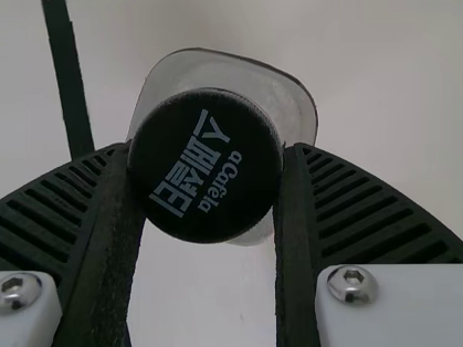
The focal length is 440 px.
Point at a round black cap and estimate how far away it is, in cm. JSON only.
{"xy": [207, 148], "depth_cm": 10.6}
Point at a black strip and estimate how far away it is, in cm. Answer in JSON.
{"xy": [61, 38], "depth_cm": 32.5}
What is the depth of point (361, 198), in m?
0.09
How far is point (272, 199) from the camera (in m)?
0.11
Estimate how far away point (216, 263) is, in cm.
31.9
